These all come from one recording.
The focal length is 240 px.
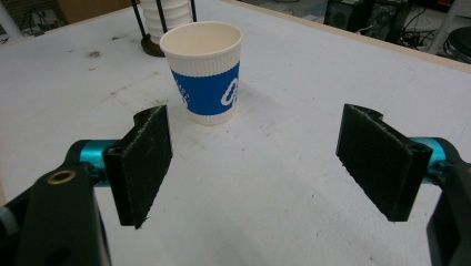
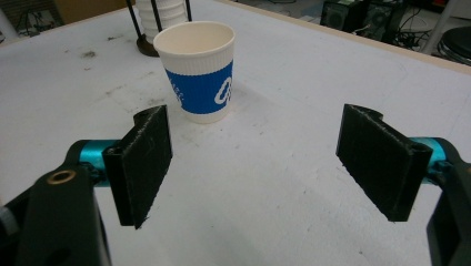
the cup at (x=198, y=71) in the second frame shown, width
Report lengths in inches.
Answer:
I'd estimate 2.5 in.
